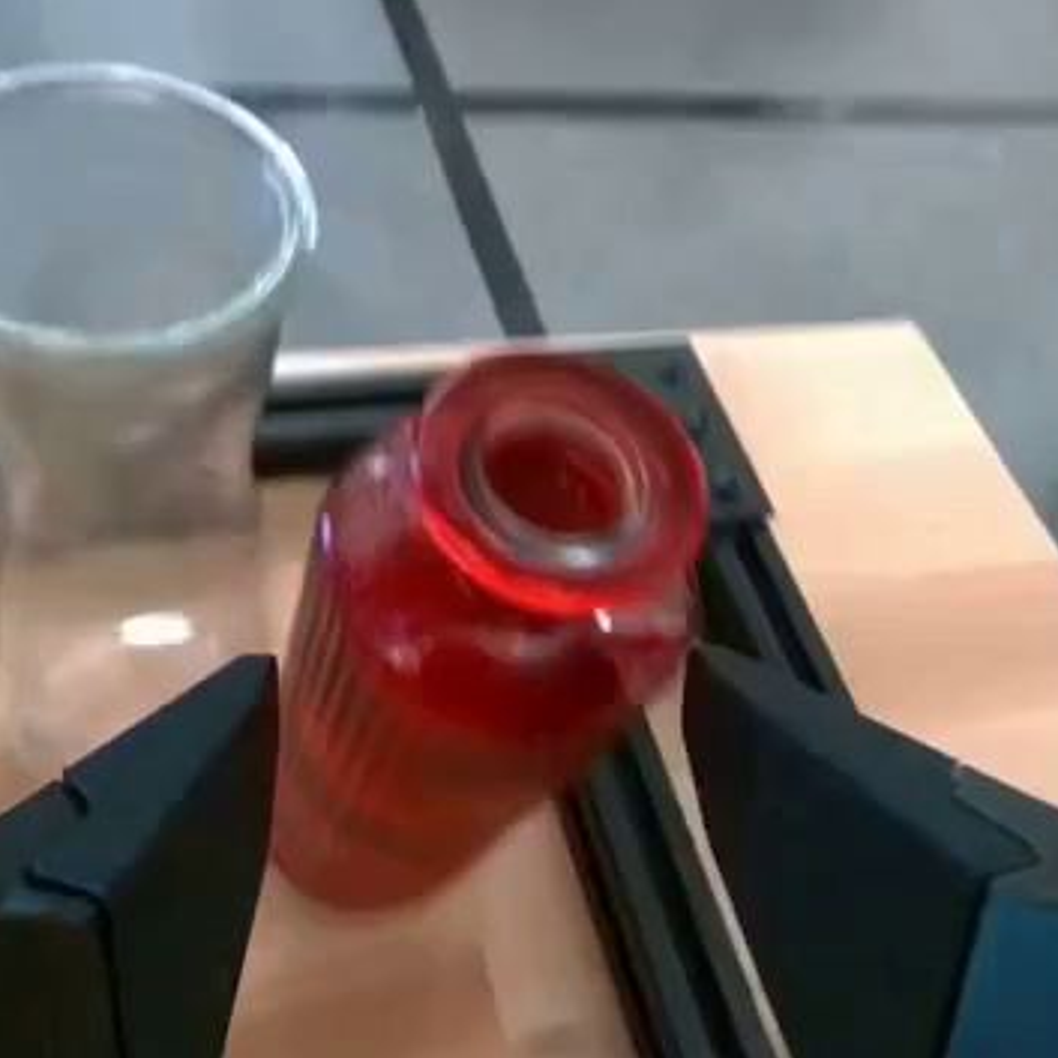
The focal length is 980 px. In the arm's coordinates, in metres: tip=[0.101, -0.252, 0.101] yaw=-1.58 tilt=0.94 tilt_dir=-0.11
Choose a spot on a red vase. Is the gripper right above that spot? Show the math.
Red vase: at (511, 633)
Spot straight below the gripper: (487, 691)
Gap right in the image ≈ 0.002 m
Gap up in the image ≈ 0.003 m
Image right, in the arm's axes = (cos(yaw), sin(yaw)) = (cos(-1.58), sin(-1.58)) = (-0.009, -1.000)
Image up, in the arm's axes = (-sin(yaw), cos(yaw)) = (1.000, -0.009)
Move = gap right × image right + gap up × image up = 0.002 × (-0.009, -1.000) + 0.003 × (1.000, -0.009) = (0.003, -0.002) m
Goal = tip + move = (0.101, -0.252) + (0.003, -0.002) = (0.104, -0.254) m
Length of the move = √(0.003² + (-0.002)²) = 0.004 m
Lined up (within 0.02 m)? 0.004 < 0.02, so yes
